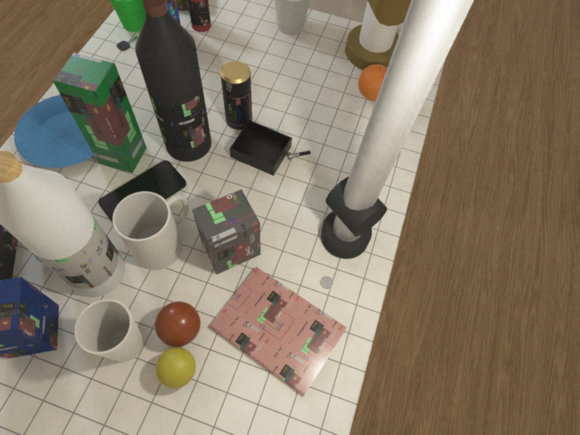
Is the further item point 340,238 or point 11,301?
point 340,238

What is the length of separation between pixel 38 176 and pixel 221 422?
41.1 cm

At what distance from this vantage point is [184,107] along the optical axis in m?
0.73

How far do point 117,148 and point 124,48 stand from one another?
330 mm

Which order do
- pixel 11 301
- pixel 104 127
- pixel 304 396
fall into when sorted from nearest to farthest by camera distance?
pixel 11 301
pixel 304 396
pixel 104 127

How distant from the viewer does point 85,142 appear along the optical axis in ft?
2.82

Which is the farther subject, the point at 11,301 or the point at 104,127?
the point at 104,127

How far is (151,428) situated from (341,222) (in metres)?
0.41

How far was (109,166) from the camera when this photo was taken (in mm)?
838

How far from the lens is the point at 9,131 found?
5.997 ft

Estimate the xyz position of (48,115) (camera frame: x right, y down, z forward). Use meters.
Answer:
(-0.472, -0.199, 0.881)

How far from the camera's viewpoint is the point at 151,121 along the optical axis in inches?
35.23

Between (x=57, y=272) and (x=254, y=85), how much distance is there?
53.9 cm

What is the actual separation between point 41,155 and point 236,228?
437mm

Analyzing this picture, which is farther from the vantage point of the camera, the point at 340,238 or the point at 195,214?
the point at 340,238

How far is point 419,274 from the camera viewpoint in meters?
1.62

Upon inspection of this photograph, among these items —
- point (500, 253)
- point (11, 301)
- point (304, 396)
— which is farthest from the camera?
point (500, 253)

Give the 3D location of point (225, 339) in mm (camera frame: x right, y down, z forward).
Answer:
(-100, 190, 702)

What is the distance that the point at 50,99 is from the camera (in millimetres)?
890

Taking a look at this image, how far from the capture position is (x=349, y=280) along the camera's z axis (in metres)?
0.76

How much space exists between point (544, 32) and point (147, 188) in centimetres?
230.1

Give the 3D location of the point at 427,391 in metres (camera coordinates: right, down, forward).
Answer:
(0.437, 0.554, 1.436)

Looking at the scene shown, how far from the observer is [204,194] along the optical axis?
32.37 inches
